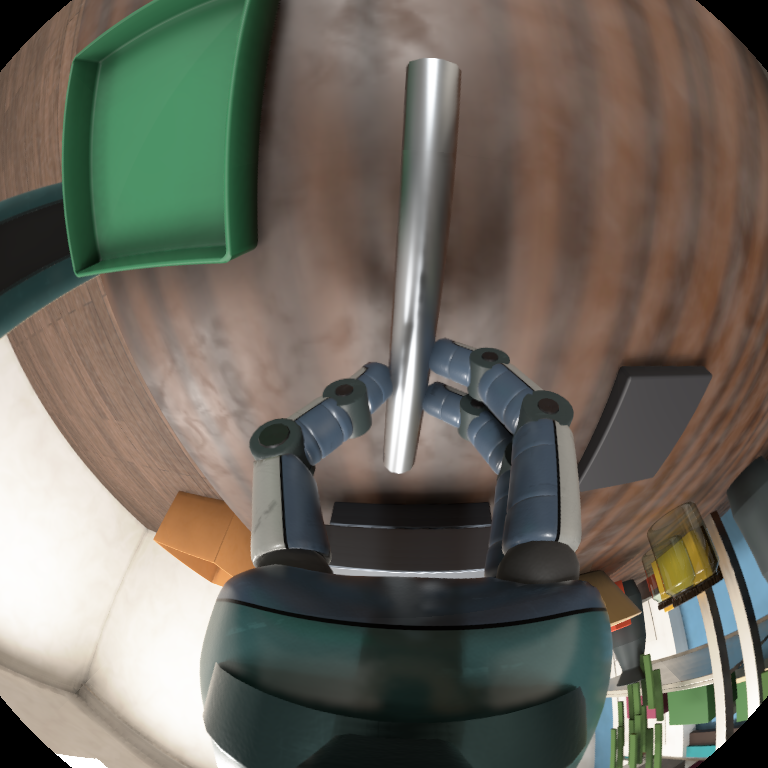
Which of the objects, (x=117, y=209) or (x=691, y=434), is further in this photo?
(x=691, y=434)

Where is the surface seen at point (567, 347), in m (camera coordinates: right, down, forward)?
(0.104, -0.021, 0.147)

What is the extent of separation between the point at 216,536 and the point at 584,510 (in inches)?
87.85

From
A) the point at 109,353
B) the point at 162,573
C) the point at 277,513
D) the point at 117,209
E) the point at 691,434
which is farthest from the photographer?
the point at 162,573

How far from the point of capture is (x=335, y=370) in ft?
0.561

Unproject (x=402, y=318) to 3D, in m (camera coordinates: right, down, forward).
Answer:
(0.006, -0.021, 0.094)

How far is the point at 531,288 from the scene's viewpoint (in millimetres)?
131

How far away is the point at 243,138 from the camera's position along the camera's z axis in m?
0.085

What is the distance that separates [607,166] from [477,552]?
26.4 centimetres

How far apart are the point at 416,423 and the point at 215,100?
183mm

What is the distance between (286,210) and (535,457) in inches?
5.50

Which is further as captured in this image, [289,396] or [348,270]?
[289,396]

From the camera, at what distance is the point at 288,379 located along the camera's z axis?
0.584 feet

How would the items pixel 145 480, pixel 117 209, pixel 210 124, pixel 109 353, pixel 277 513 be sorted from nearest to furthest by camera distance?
pixel 277 513, pixel 210 124, pixel 117 209, pixel 109 353, pixel 145 480

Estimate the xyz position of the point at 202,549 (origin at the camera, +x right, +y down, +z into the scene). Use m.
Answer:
(-1.276, 1.164, 1.601)

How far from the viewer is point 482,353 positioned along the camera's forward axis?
95mm

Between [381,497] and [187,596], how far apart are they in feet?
13.719

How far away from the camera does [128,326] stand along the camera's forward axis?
0.164 metres

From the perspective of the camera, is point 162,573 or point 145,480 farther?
point 162,573

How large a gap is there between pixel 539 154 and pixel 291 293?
0.457 feet

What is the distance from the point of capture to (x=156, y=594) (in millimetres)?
2400

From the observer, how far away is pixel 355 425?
100mm

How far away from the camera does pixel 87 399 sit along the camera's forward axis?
1521 mm
